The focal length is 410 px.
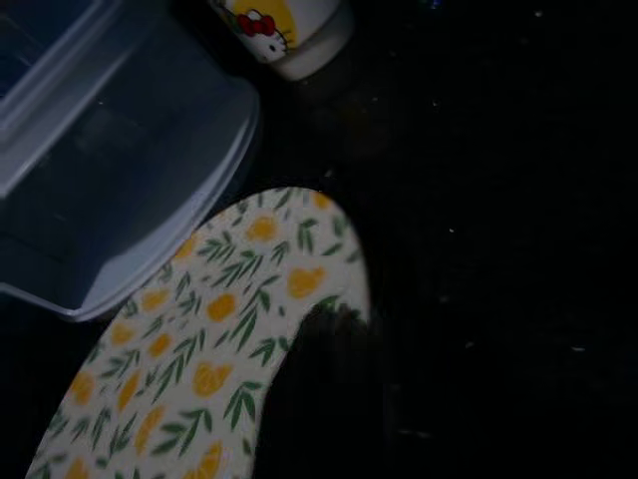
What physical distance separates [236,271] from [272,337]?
0.052m

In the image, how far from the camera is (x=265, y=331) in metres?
0.153

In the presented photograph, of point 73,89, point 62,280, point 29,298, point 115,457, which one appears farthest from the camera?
point 62,280

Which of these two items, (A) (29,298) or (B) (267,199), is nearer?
(B) (267,199)

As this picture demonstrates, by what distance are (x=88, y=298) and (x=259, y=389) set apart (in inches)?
7.71

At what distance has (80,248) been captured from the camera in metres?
0.334

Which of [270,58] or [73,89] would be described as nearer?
[73,89]

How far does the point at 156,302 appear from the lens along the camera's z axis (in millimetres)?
222

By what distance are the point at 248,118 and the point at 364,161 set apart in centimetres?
10.9

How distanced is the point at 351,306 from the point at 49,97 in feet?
0.597

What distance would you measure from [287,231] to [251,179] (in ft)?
0.340

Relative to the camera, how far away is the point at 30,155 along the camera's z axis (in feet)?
0.637

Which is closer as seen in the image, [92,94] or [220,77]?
[92,94]

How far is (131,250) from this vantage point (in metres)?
0.277

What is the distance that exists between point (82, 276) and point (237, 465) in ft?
0.757

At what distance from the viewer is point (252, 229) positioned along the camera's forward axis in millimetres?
194

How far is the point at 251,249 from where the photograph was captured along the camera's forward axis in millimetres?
190

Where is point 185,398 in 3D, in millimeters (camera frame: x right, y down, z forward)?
(-55, 66, 164)

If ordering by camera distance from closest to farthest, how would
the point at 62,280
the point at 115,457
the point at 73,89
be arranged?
the point at 115,457, the point at 73,89, the point at 62,280

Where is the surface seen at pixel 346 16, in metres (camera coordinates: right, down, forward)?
(0.019, -0.155, 0.277)

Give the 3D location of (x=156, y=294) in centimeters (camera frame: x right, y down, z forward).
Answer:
(-9.2, 3.2, 22.5)

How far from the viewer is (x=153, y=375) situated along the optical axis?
0.189m

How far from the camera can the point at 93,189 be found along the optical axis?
1.155 ft
